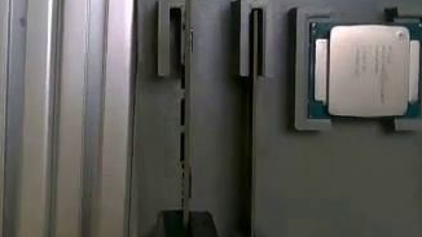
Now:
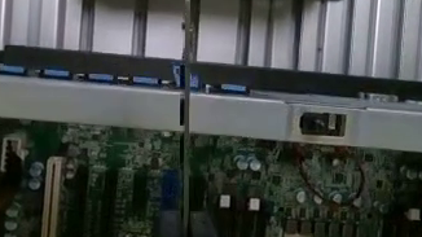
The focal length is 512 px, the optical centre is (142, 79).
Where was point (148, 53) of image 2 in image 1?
out of view
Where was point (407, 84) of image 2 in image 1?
out of view
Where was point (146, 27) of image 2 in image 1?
out of view
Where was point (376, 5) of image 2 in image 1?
out of view
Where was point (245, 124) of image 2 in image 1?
out of view
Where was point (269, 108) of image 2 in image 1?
out of view
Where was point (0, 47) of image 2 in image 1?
out of view
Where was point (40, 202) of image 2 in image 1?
out of view
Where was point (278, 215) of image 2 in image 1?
out of view
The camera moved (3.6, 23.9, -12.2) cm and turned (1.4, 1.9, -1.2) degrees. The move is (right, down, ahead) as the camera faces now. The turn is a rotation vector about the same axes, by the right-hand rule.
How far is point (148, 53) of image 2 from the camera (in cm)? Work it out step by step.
Match in image 1: out of view, so can't triangulate
Depth by eye: about 38.3 cm
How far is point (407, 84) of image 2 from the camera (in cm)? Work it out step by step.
Match in image 1: out of view, so can't triangulate
Depth by eye: about 37.3 cm
